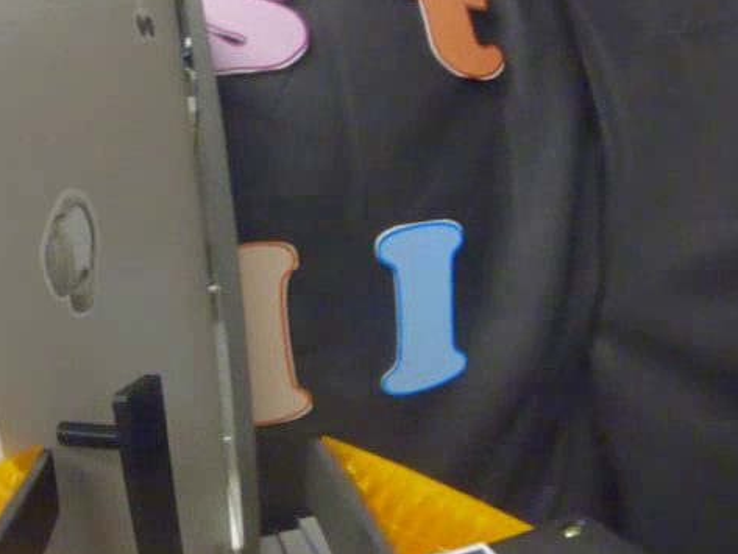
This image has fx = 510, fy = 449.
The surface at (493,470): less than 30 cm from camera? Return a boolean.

False

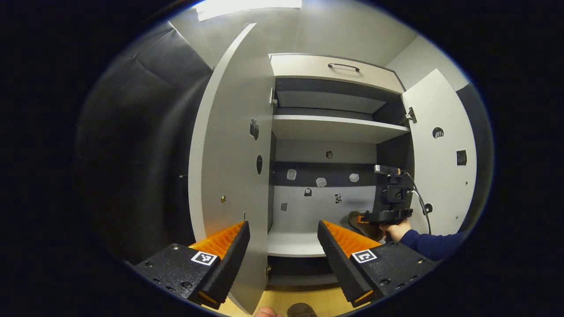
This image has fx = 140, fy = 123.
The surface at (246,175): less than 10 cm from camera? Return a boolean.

False

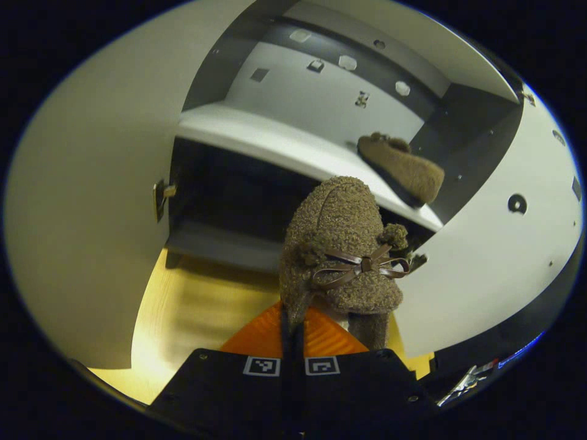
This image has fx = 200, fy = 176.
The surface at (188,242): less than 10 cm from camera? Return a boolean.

False

